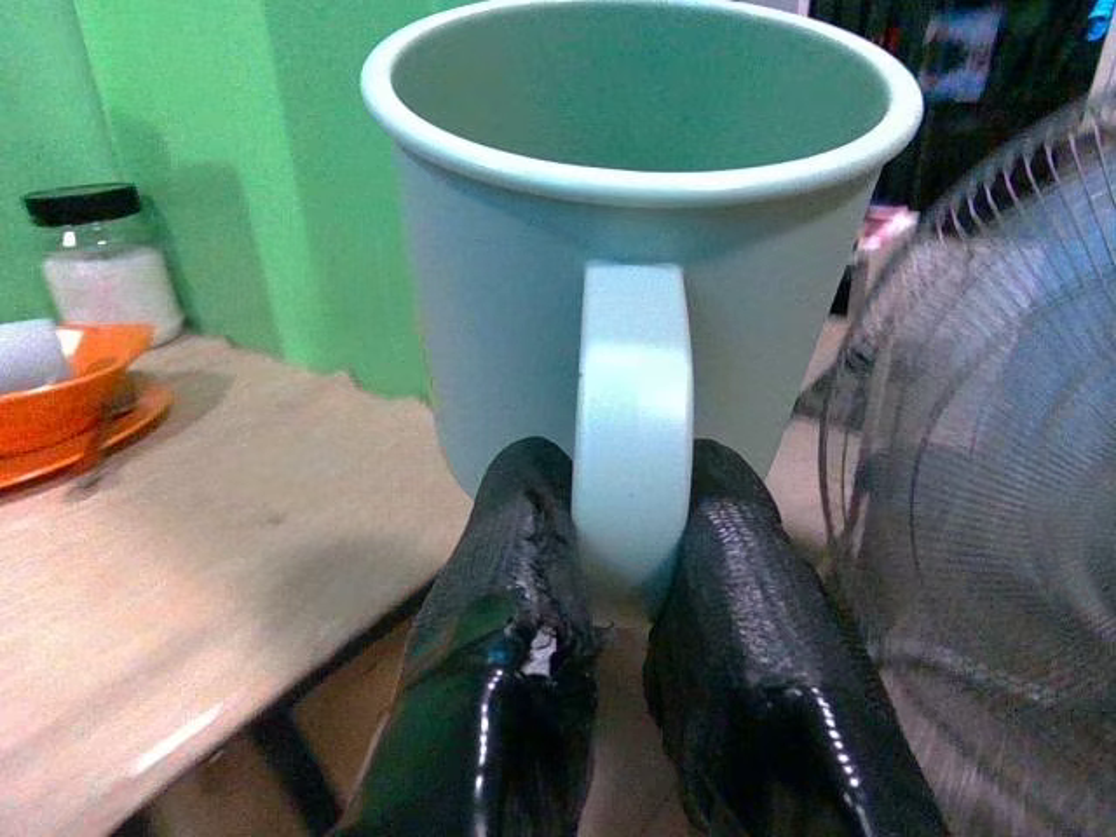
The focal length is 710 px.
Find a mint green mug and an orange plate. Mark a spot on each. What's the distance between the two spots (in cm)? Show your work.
Mint green mug: pixel (630, 321), depth ≈ 7.7 cm
Orange plate: pixel (28, 466), depth ≈ 45.4 cm
Offset in the image plane ≈ 35.4 cm
Depth offset = 45.4 - 7.7 = 37.7 cm
Straight-line distance = √(offset in the image plane² + depth offset²) = √(35.4² + 37.7²) = 51.7 cm
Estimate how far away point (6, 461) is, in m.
0.46
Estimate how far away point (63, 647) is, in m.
0.31
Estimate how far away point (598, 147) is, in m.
0.15
